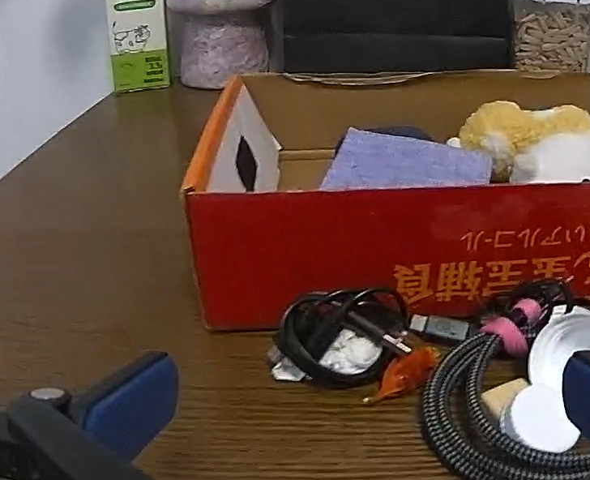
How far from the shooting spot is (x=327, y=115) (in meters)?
0.47

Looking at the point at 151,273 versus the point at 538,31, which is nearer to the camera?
the point at 151,273

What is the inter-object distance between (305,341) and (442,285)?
0.233 feet

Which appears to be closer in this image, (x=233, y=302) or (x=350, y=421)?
(x=350, y=421)

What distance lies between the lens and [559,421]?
0.20 m

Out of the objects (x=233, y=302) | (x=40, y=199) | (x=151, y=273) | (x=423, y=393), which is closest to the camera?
(x=423, y=393)

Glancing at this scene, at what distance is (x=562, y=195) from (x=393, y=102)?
238 millimetres

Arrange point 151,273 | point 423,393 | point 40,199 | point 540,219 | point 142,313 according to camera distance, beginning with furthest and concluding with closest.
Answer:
point 40,199
point 151,273
point 142,313
point 540,219
point 423,393

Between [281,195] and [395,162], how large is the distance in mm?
147

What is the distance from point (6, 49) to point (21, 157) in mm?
179

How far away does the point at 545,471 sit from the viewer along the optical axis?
188mm

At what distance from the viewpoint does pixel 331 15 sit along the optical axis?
0.66 meters

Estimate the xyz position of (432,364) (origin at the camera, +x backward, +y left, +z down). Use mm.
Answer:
(-247, -57, 53)

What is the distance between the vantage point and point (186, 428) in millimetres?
237

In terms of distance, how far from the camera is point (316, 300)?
253 mm

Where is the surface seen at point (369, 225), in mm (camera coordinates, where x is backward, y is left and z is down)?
(-257, -31, -6)

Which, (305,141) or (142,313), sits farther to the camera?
(305,141)

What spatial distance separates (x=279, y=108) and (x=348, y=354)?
269 millimetres

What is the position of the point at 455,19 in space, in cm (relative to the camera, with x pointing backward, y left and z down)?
(-64.2, -18.0, -25.2)

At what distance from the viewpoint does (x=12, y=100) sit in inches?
34.62

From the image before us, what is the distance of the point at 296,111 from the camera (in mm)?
471

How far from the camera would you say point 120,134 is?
1.932ft

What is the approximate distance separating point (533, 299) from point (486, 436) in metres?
0.07
